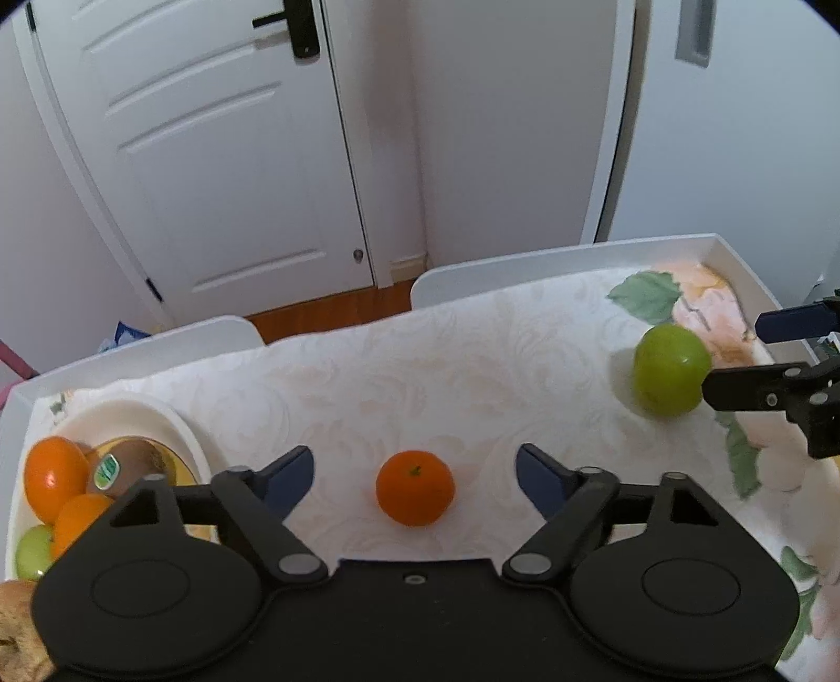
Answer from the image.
Q: If something struck the kiwi seen at (129, 466) on its left as seen in the photo, would the kiwi seen at (129, 466) move toward the middle or the edge of the frame?
A: The middle
Q: Drag the kiwi seen at (129, 466) horizontally toward the nearest side edge of the frame. Which of its sides is at the back, right or left?
A: Right
Q: Towing the small orange seen at (414, 494) and the white panelled door seen at (210, 158) away from the lens together, is the white panelled door seen at (210, 158) the trailing one?
A: No
Q: Suppose you skip the small orange seen at (414, 494) except when it is farther from the camera than the white panelled door seen at (210, 158). Do you skip the small orange seen at (414, 494)?
A: Yes
Q: Tap the white panelled door seen at (210, 158) on its side nearest the small orange seen at (414, 494). Does it scoot right or left as the camera sees it?
A: Left
Q: If you extend the line from the small orange seen at (414, 494) through the white panelled door seen at (210, 158) beyond the white panelled door seen at (210, 158), does it keep heading right or left horizontally?
A: Left
